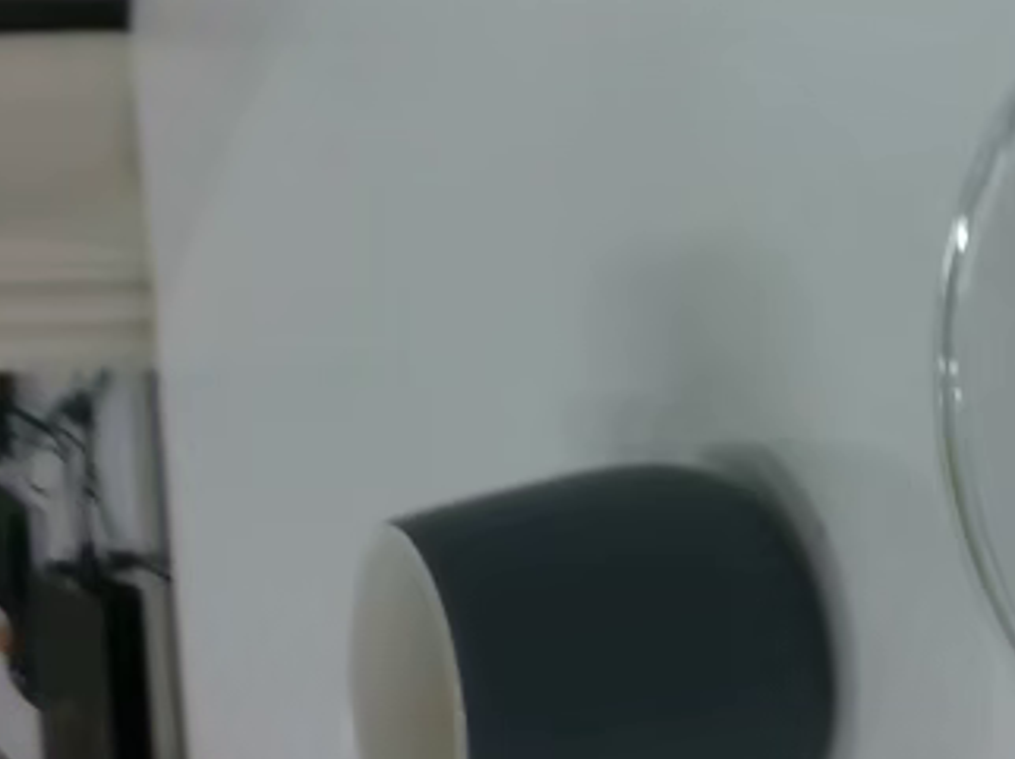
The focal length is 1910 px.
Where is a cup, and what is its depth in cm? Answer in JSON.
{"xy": [591, 659], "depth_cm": 38.9}
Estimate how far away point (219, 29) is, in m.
0.822
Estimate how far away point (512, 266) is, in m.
0.561
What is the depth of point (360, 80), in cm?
66.5
